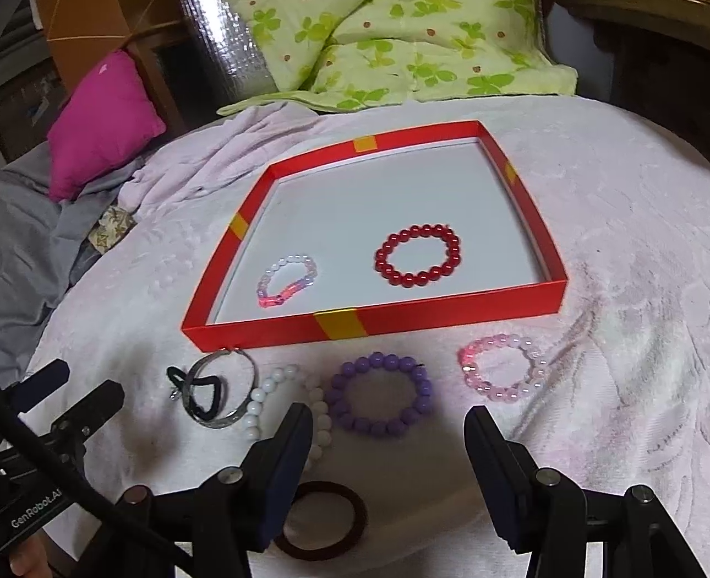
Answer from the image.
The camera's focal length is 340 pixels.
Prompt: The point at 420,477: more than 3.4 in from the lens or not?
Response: Yes

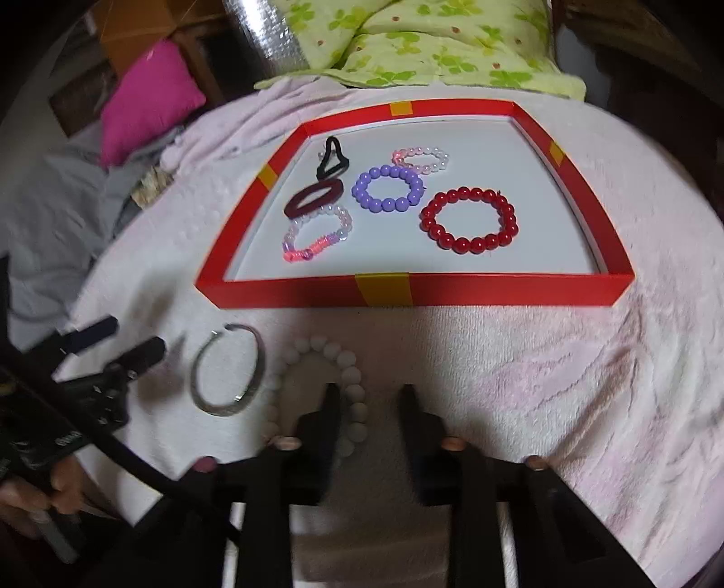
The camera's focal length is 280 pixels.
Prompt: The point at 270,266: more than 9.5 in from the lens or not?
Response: No

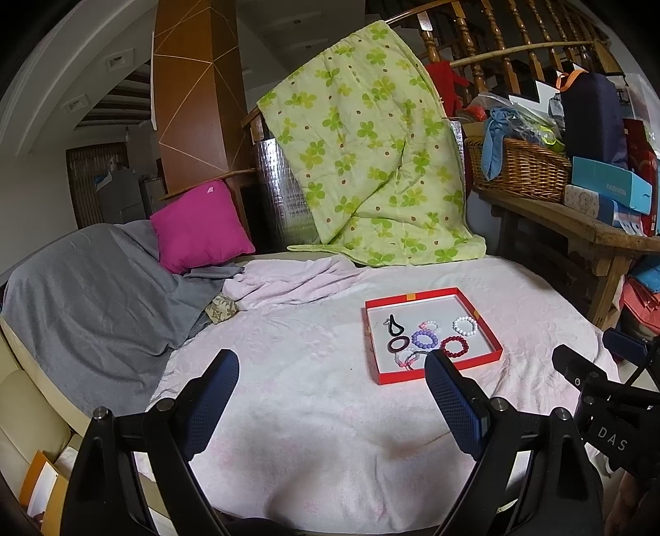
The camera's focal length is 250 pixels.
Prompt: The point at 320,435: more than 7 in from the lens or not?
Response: Yes

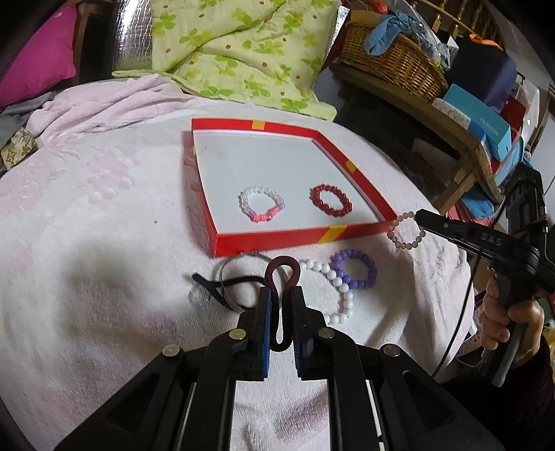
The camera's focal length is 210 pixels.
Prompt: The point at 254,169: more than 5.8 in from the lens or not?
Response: Yes

